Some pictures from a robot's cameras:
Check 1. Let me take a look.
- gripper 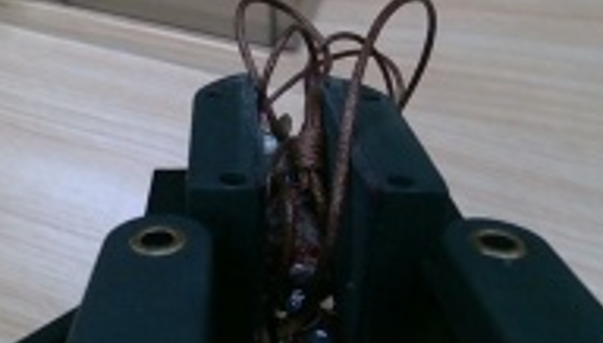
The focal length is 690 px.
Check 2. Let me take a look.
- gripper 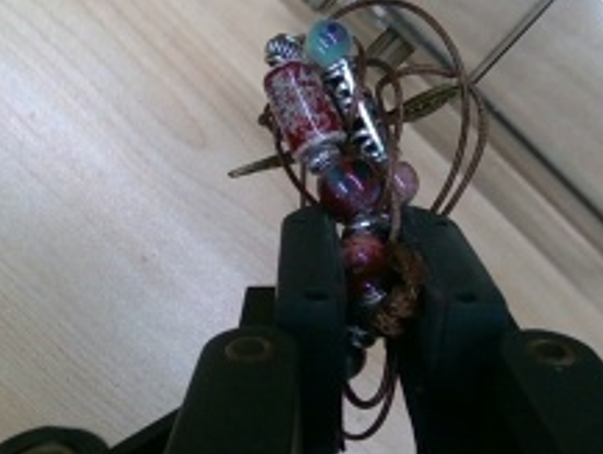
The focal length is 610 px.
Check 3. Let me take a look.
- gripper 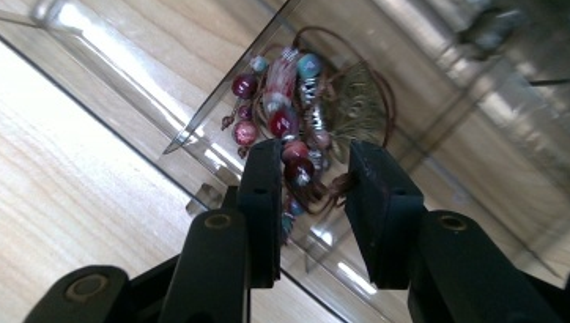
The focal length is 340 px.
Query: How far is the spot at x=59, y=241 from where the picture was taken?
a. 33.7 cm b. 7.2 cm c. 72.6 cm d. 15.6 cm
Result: d
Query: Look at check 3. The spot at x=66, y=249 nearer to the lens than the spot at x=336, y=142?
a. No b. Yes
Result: a
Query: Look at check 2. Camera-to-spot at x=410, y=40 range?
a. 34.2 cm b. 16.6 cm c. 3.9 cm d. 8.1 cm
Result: b
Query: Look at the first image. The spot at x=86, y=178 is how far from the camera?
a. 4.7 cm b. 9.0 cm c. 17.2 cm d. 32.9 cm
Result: c
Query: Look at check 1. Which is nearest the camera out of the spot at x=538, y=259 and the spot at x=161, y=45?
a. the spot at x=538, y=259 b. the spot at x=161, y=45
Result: a
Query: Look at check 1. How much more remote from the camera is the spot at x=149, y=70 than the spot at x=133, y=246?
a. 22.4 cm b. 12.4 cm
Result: b
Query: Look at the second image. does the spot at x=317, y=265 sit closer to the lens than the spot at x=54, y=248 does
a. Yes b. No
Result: a
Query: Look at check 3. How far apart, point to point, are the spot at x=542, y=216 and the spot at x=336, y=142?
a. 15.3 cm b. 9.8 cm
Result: b
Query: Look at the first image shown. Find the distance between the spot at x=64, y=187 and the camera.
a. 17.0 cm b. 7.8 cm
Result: a
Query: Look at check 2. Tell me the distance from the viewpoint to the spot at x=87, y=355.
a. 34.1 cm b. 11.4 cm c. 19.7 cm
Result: c
